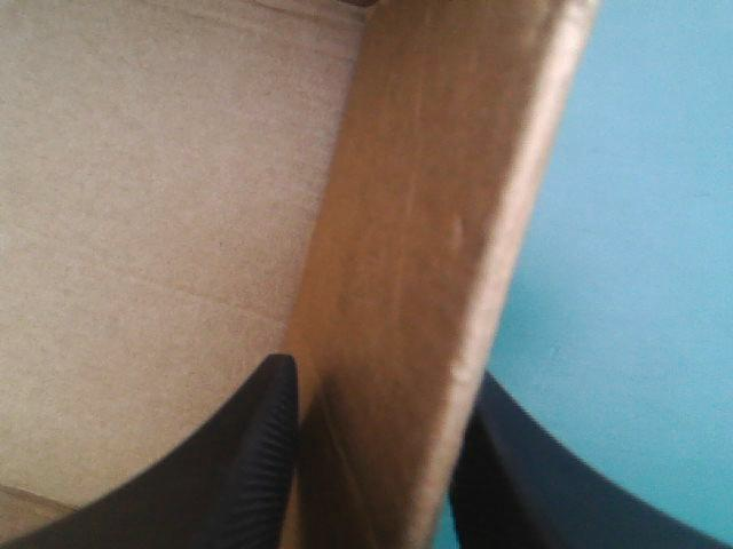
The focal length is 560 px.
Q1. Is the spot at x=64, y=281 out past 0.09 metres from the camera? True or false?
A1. True.

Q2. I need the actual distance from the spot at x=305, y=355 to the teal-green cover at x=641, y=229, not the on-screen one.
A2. Somewhere around 0.099 metres.

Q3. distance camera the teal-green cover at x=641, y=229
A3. It's roughly 0.158 metres from the lens.

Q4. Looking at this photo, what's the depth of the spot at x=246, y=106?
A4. 0.156 metres or so.

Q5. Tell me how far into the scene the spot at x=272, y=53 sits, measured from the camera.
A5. I'd say 0.155 metres.

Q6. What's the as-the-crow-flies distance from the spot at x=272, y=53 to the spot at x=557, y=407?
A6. About 0.127 metres apart.

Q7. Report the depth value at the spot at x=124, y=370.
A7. Around 0.166 metres.

